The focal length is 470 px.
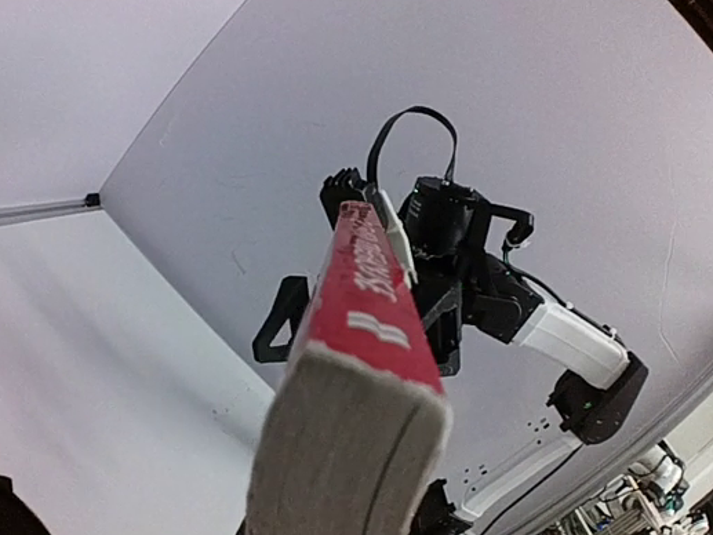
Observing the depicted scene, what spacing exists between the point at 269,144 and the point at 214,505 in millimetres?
546

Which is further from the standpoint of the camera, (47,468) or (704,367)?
(704,367)

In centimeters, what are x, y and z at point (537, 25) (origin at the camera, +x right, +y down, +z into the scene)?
(28.8, -37.5, 63.4)

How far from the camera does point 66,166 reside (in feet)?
2.156

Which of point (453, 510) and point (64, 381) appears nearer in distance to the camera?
point (64, 381)

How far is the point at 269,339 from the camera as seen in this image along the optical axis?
326mm

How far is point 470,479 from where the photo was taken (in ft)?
2.069

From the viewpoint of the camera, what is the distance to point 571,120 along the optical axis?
0.656 meters

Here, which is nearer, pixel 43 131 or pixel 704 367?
pixel 43 131

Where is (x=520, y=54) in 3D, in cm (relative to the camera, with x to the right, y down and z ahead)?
(25.8, -32.7, 64.8)

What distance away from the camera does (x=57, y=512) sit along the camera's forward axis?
341 millimetres

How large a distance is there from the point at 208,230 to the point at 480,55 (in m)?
0.535

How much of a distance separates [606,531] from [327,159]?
10.549 ft

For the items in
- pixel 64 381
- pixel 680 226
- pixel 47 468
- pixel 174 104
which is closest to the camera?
pixel 47 468

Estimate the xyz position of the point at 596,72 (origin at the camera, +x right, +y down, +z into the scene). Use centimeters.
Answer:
(38.3, -30.3, 63.3)

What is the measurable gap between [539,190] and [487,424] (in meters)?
0.406

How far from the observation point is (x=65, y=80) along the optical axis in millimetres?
508

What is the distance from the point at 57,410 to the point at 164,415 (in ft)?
0.505

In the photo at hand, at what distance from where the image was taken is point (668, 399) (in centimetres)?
70.8

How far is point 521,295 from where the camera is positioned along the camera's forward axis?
42.1 cm

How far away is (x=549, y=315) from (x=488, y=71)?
0.414m

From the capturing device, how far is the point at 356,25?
2.229 ft

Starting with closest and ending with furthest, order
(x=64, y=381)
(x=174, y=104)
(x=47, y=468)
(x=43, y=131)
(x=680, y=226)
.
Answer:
(x=47, y=468), (x=64, y=381), (x=43, y=131), (x=680, y=226), (x=174, y=104)
